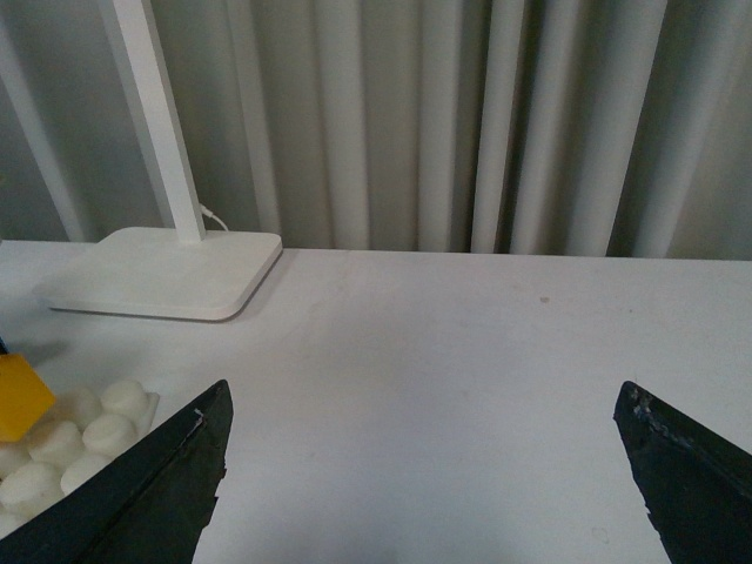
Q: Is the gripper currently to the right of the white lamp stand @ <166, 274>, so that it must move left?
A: yes
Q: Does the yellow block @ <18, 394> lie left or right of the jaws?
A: My answer: left.
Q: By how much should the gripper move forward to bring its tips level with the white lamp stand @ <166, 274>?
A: Looks like 329 mm.
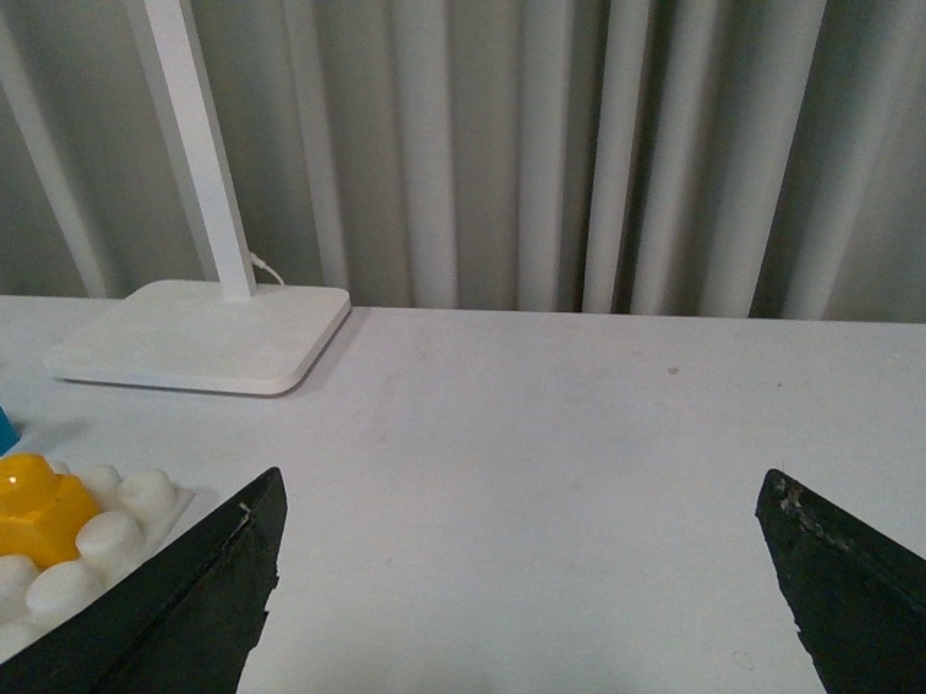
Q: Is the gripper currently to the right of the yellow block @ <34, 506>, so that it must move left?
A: yes
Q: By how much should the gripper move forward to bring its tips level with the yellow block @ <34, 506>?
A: Looks like 112 mm.
